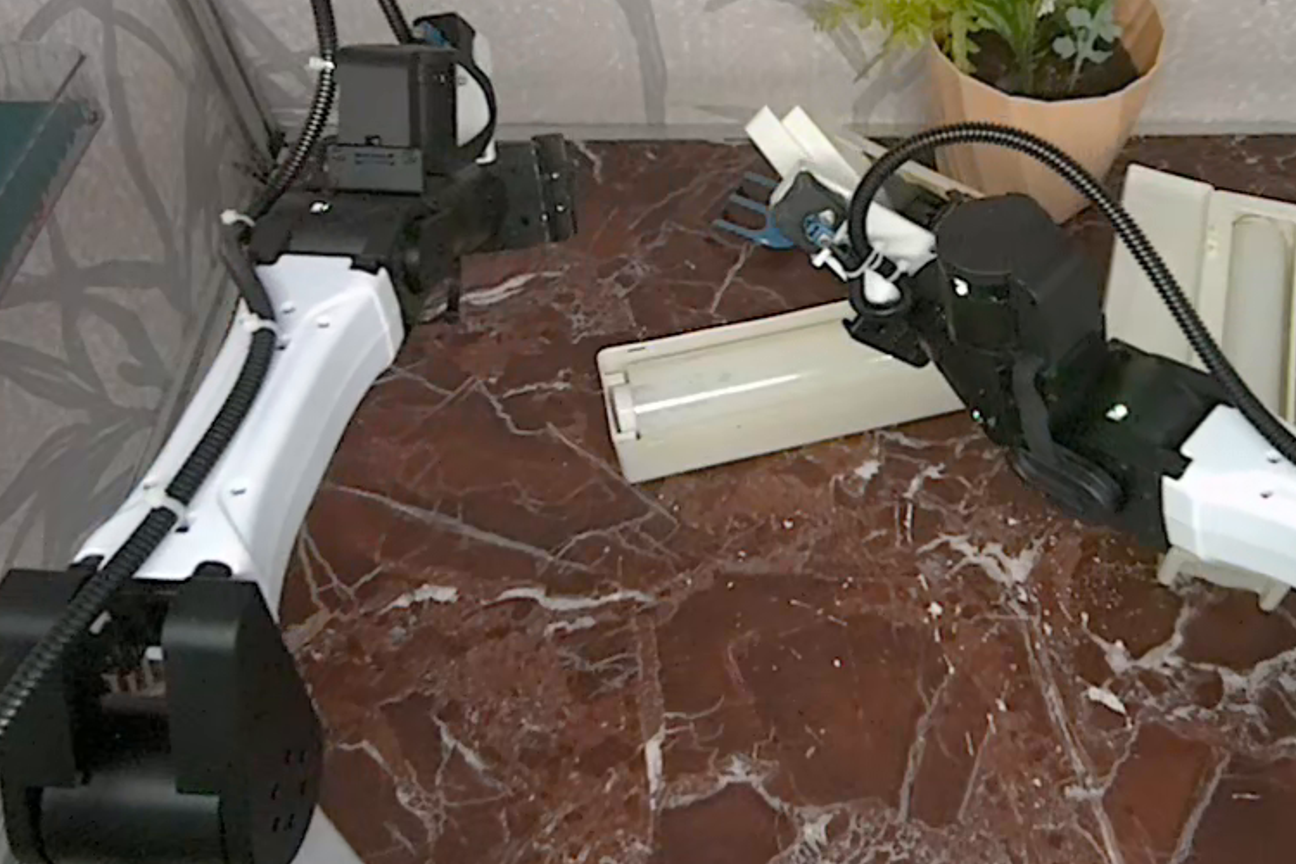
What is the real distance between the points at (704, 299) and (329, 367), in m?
0.57
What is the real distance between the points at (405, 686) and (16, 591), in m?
0.48
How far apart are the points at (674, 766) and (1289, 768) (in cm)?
41.5
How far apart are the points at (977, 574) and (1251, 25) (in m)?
0.59
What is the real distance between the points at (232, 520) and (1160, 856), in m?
0.63
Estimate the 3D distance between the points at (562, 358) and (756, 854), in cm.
42.6
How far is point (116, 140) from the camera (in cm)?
104.2
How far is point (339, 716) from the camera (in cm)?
88.3
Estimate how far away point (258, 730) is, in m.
0.46
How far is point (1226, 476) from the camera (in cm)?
55.0
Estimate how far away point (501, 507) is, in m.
0.98
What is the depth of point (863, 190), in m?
0.63
